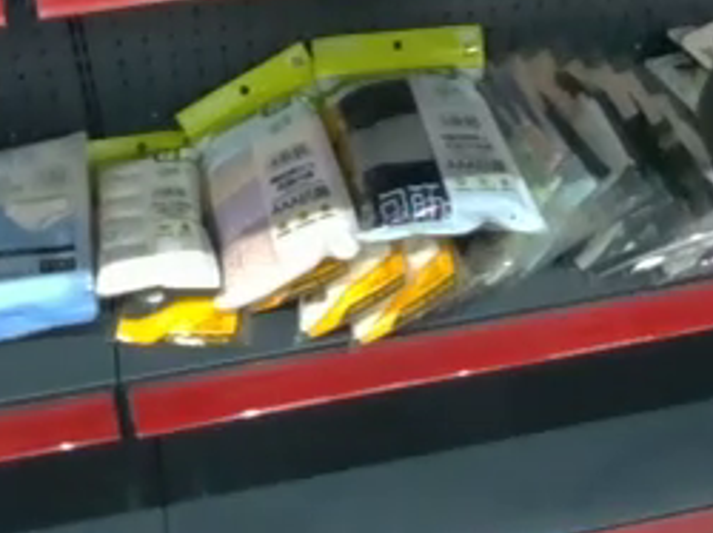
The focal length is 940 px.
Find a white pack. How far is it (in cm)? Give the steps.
Position in the image: (155, 237)
Edges: (102, 229), (201, 221)
Size in the image = sqrt((201 - 102)**2 + (229 - 221)**2) = 99 px
True size ~ 8.4 cm
Depth = focal length * true size / size in the image = 940 * 8.4 / 99 = 79.8 cm
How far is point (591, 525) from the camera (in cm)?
101.0
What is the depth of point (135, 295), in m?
0.78
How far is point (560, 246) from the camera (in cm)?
75.8
